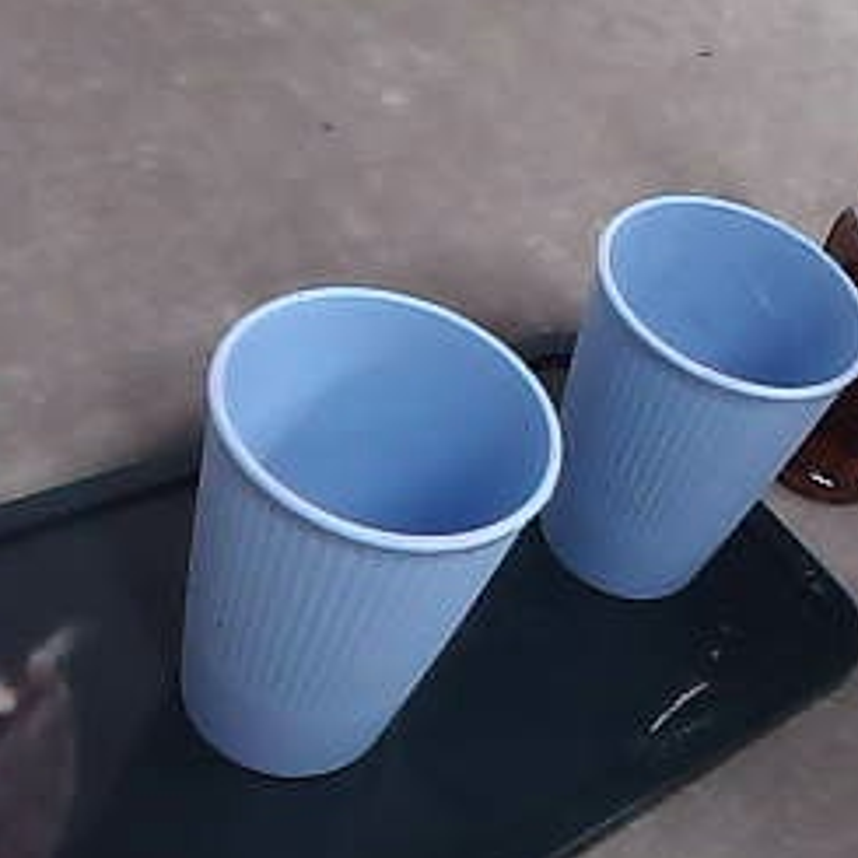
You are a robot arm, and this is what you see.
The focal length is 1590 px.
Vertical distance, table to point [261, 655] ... 5.5 centimetres
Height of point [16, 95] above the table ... 0.0 centimetres
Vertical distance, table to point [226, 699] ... 2.9 centimetres
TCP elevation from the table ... 27.5 centimetres
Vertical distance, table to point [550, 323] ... 0.0 centimetres
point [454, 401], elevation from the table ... 9.4 centimetres
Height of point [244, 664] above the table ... 4.8 centimetres
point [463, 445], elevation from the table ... 8.6 centimetres
